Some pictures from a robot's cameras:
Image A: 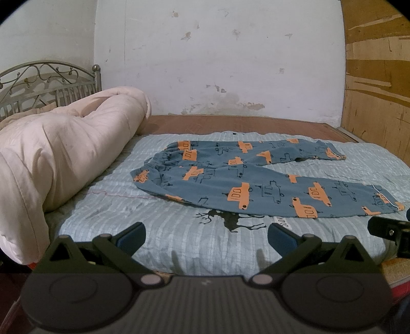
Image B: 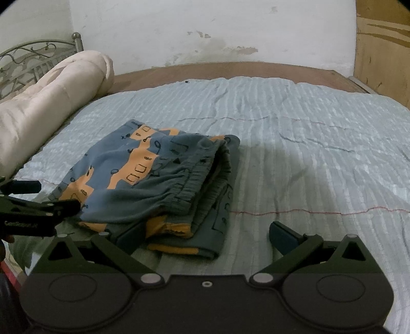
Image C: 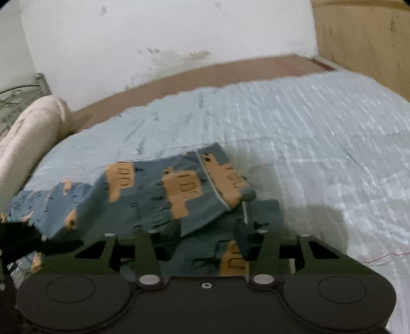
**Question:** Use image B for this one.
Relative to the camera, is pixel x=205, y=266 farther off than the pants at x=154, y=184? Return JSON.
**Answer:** {"answer": false}

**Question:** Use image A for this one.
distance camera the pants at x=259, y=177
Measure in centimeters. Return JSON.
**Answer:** {"answer_cm": 42.7}

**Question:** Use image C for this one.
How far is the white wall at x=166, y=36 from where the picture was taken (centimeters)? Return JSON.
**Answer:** {"answer_cm": 105.8}

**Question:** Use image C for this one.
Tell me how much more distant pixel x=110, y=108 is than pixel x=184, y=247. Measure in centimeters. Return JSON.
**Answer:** {"answer_cm": 84.2}

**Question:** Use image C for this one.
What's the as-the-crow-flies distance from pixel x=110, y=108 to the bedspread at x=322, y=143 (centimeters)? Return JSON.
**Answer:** {"answer_cm": 109.1}

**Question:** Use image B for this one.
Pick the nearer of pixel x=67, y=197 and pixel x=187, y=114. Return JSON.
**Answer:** {"answer": "pixel x=67, y=197"}

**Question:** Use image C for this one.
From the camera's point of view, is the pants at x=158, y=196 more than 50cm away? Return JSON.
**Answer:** {"answer": false}

